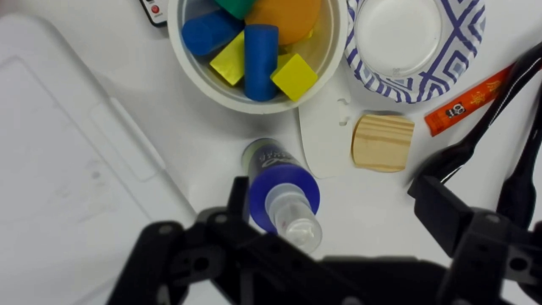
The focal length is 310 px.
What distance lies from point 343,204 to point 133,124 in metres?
0.254

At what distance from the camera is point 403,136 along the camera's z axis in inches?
14.17

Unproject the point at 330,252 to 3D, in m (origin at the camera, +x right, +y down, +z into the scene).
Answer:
(0.071, 0.122, 0.383)

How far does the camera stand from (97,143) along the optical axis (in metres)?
0.206

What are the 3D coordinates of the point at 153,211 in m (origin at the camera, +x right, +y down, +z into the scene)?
(-0.084, 0.041, 0.218)

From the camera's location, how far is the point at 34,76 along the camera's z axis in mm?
194

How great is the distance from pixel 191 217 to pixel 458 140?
328mm

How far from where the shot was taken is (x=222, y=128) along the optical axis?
0.336m

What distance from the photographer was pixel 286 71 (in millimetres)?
254

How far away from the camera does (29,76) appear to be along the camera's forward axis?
0.193m

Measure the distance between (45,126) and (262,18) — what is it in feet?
0.608

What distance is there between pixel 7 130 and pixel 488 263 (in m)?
0.259

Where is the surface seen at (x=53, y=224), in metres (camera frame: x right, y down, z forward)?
(-0.153, 0.049, 0.216)

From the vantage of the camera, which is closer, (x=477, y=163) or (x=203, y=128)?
(x=203, y=128)

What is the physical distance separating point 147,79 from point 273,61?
0.453 feet

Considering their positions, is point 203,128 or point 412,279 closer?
point 412,279

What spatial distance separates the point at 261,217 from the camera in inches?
8.26

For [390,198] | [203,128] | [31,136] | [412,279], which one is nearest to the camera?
[412,279]

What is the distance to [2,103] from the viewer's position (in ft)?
0.639

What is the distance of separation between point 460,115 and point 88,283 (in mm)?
406

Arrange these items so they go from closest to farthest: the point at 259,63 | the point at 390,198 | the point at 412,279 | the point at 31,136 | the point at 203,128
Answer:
1. the point at 412,279
2. the point at 31,136
3. the point at 259,63
4. the point at 203,128
5. the point at 390,198

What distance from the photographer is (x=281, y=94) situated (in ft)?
0.951

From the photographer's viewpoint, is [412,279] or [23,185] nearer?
[412,279]
